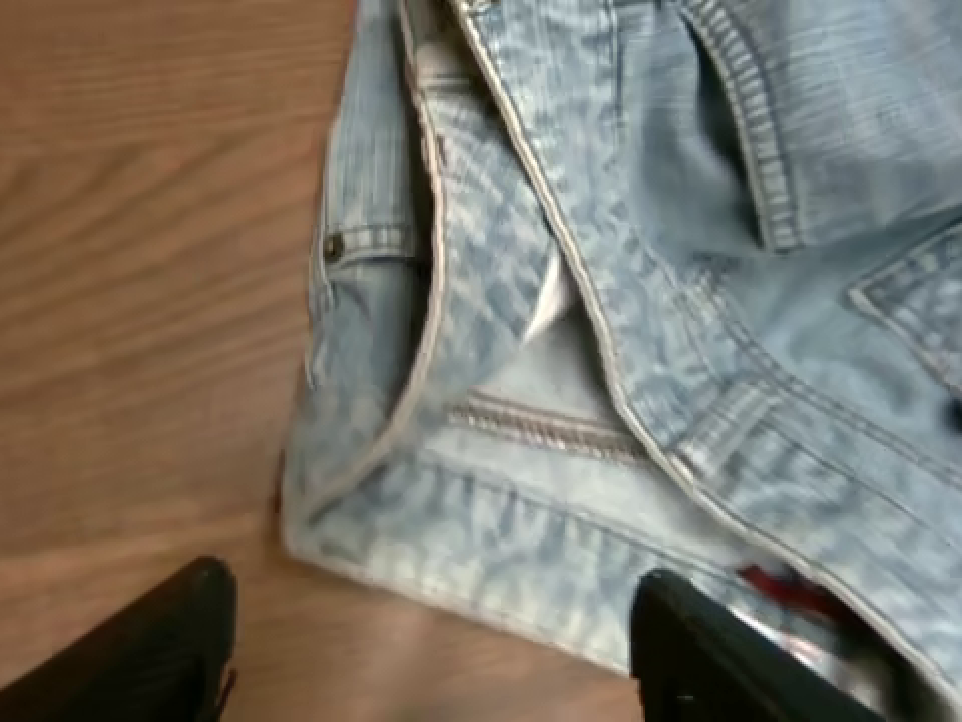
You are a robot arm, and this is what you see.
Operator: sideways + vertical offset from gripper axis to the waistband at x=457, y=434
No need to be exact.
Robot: 1 cm to the right; 4 cm down
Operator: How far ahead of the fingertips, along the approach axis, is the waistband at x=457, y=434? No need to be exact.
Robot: 10 cm
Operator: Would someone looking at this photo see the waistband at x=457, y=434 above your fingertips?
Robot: yes
